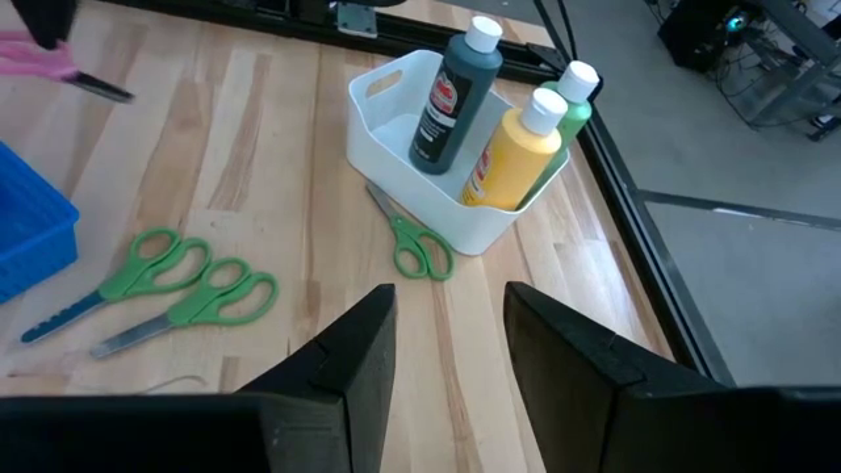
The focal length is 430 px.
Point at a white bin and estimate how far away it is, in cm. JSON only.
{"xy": [384, 113], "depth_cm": 47.0}
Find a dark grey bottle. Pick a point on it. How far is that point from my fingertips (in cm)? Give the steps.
Where the fingertips would meet: pixel (458, 310), depth ≈ 10.9 cm
Dark grey bottle: pixel (471, 63), depth ≈ 35.6 cm
Ahead = object depth − fingertip depth = 35.6 − 10.9 = 24.7 cm
Right of the fingertips ≈ 3.5 cm
Down from the fingertips ≈ -16.3 cm
Total distance = √(ahead² + right² + down²) = √(24.7² + 3.5² + (-16.3)²) = 29.8 cm
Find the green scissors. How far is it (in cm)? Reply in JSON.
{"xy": [129, 283], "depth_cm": 30.7}
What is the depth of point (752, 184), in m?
2.392
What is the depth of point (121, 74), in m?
0.426
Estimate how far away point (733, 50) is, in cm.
310.7
